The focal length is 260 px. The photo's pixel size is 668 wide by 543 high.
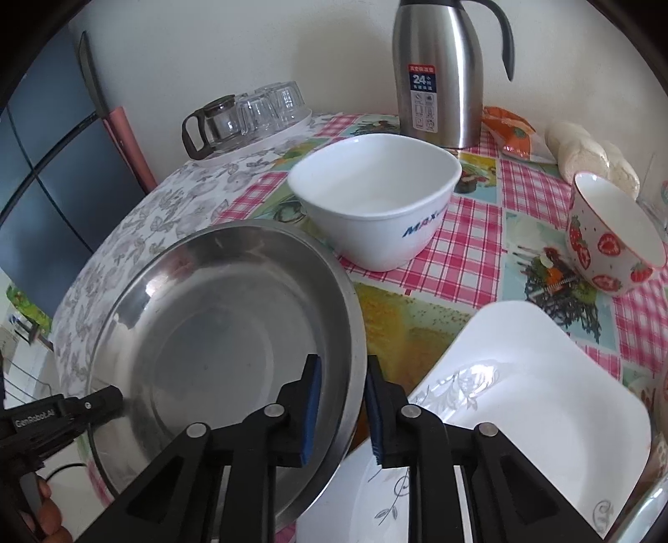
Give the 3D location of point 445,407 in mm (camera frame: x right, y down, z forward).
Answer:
(51, 54, 108)

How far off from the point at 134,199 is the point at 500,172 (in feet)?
4.83

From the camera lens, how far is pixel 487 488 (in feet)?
0.14

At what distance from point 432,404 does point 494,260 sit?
125 mm

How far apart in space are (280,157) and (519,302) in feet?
1.19

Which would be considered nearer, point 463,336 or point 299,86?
point 463,336

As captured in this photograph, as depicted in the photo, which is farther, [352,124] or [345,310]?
[352,124]

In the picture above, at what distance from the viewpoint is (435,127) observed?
0.27 m

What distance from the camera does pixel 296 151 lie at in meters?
0.33

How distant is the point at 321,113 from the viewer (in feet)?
1.52

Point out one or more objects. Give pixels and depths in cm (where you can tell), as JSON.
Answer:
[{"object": "steel thermos jug", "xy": [438, 71]}, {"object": "strawberry-print bowl", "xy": [605, 242]}, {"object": "white square bowl", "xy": [375, 201], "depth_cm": 22.6}, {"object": "glass pot", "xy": [250, 113]}, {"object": "pink checked cloth", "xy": [480, 234], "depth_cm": 18.5}, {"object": "white square plate", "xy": [522, 418], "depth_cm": 10.0}]

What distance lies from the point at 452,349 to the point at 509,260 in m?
0.11

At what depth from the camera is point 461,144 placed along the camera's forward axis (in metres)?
0.28

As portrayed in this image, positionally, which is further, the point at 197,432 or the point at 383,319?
the point at 383,319

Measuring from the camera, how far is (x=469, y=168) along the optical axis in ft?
0.81

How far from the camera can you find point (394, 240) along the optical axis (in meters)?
0.14

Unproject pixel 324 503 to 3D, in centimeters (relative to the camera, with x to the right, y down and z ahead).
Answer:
(-0.6, 8.6, 7.9)

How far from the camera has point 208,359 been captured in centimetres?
16.0
